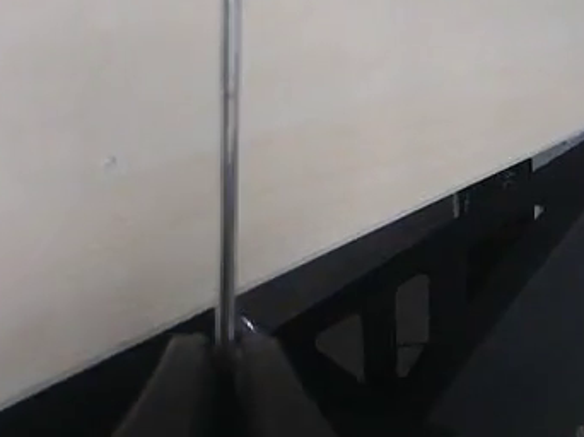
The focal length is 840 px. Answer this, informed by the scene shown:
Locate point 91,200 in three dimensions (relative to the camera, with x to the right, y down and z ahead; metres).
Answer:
(-0.050, -0.004, 0.206)

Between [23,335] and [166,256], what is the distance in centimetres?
4.6

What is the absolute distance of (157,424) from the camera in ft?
0.295

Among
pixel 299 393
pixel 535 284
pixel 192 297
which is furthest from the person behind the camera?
pixel 535 284

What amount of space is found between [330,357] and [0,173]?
0.370m

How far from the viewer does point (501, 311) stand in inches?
17.85

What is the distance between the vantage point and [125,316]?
0.711ft

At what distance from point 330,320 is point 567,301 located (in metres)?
0.141

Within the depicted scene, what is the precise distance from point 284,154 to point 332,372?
271 millimetres

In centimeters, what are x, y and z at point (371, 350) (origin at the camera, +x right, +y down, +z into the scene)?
(4.8, 8.0, 52.6)

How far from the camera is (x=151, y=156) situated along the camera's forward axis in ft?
0.720

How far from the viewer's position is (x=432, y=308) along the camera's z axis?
1.590 feet

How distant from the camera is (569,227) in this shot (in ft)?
1.457

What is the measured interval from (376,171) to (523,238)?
0.619 feet

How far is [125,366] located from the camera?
22.6 cm

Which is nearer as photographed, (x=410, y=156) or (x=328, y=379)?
(x=410, y=156)

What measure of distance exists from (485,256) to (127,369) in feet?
0.970

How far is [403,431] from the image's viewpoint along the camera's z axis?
1.030 feet

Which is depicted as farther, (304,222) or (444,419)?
(444,419)

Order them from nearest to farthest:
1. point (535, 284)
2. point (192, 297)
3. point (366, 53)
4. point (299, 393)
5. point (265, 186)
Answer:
point (299, 393) → point (192, 297) → point (265, 186) → point (366, 53) → point (535, 284)

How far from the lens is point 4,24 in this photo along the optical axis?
184 millimetres

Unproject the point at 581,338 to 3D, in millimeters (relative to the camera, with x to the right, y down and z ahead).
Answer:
(153, 63, 472)
